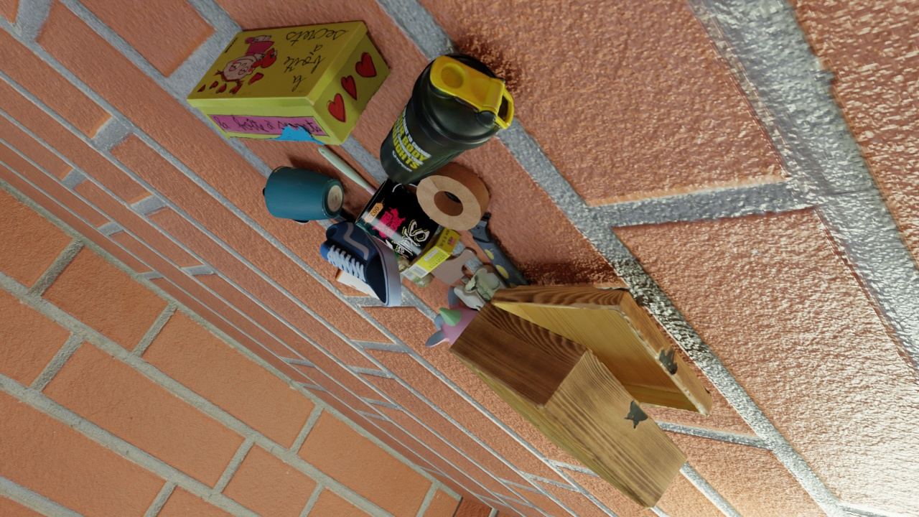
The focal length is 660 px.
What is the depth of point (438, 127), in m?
0.67
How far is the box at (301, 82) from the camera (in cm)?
76.2
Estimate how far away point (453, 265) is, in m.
1.08
